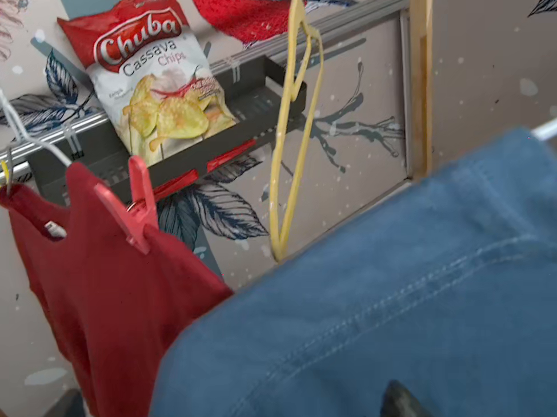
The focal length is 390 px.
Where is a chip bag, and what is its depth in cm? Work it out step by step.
Pixel: (157, 88)
Endpoints: (116, 4), (184, 148)
Size in pixels = sqrt((184 - 116)^2 + (148 - 4)^2) = 159 px
Physical size: about 23.1 cm
Distance from the camera = focal length * physical size / size in pixels = 390 * 23.1 / 159 = 56.7 cm
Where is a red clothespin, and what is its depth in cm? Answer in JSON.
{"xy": [135, 218], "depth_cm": 20.4}
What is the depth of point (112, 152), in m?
0.58
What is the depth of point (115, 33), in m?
0.55
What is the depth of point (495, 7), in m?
0.70
